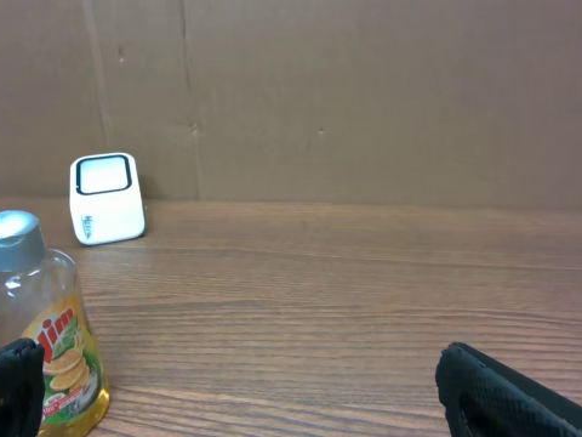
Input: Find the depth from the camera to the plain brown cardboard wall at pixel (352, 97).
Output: Maybe 0.568 m.
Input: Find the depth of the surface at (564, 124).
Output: Maybe 0.574 m.
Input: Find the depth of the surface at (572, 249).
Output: Maybe 0.523 m.
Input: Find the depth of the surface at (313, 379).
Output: Maybe 0.321 m.
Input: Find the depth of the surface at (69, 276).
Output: Maybe 0.233 m.
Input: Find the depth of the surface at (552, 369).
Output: Maybe 0.343 m.
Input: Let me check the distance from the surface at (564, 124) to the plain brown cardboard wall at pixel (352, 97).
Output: 0.290 m or so.
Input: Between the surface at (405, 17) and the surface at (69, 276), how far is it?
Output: Looks like 0.503 m.
